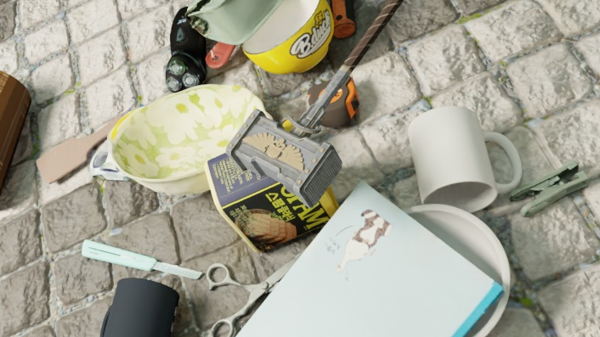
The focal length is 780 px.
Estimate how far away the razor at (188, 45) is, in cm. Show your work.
Edges: (185, 7), (185, 89)
Actual size parallel to the image plane ≈ 11.0 cm
Apparent size = 89 - 7 = 82 px
Depth = focal length × actual size / apparent size = 780 × 11.0 / 82 = 104.6 cm
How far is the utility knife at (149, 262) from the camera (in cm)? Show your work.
Edges: (81, 247), (197, 279)
Actual size parallel to the image plane ≈ 14.3 cm
Apparent size = √((197 - 81)² + (279 - 247)²) = 120 px
Depth = focal length × actual size / apparent size = 780 × 14.3 / 120 = 93.0 cm
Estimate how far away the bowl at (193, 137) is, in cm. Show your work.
Edges: (109, 155), (264, 107)
Actual size parallel to the image plane ≈ 19.4 cm
Apparent size = √((264 - 109)² + (155 - 107)²) = 162 px
Depth = focal length × actual size / apparent size = 780 × 19.4 / 162 = 93.4 cm
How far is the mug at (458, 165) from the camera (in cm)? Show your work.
Edges: (412, 159), (520, 159)
Actual size parallel to the image plane ≈ 11.3 cm
Apparent size = 520 - 412 = 108 px
Depth = focal length × actual size / apparent size = 780 × 11.3 / 108 = 81.6 cm
